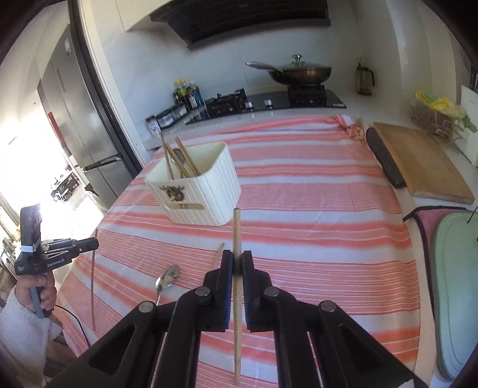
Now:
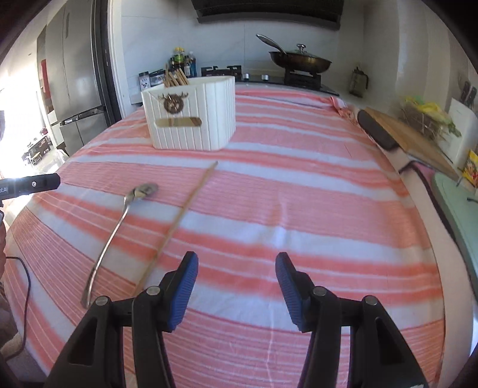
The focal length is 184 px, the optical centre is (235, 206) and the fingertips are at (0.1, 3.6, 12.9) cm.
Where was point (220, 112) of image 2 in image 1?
[218, 195]
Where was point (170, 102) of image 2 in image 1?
[171, 193]
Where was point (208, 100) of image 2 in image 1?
[203, 190]
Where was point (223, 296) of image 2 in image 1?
[227, 357]
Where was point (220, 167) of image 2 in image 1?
[227, 247]
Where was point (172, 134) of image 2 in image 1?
[182, 213]
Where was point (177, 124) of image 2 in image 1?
[184, 207]
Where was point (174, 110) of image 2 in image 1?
[177, 199]
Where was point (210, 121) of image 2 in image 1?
[211, 206]
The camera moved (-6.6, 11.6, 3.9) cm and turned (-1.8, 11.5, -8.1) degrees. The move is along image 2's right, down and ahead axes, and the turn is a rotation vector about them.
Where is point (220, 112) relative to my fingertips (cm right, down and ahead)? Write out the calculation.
Same point in image 1: (218, 195)
Lens distortion: too large to triangulate
Estimated depth ≈ 27.3 cm
Right of the camera ≈ -2.5 cm
Down from the camera ≈ -15.4 cm
Offset = (right, down, depth) - fingertips = (-2.5, -15.4, 27.3) - (0.1, 3.6, 12.9) = (-2.6, -19.0, 14.4) cm
Between the fingers? no
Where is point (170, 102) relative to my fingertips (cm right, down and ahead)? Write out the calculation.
Same point in image 1: (171, 193)
Lens distortion: too large to triangulate
Estimated depth ≈ 25.5 cm
Right of the camera ≈ -10.9 cm
Down from the camera ≈ -17.3 cm
Offset = (right, down, depth) - fingertips = (-10.9, -17.3, 25.5) - (0.1, 3.6, 12.9) = (-11.0, -20.9, 12.6) cm
Between the fingers? no
